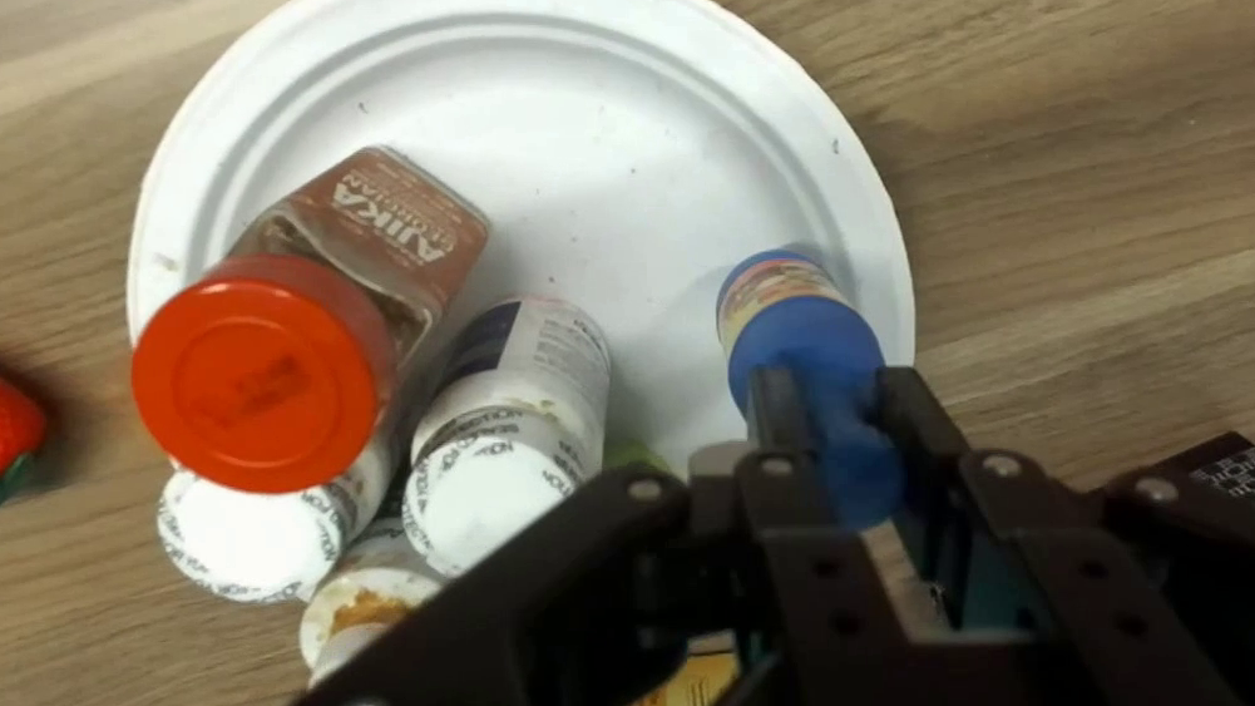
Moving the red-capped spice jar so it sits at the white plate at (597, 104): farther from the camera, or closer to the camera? Farther
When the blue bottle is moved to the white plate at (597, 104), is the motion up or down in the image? Up
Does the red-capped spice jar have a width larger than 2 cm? Yes
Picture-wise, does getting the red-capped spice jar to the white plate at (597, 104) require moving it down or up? Up
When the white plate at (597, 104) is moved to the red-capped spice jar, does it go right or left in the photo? Left
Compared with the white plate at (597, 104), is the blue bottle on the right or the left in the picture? Right
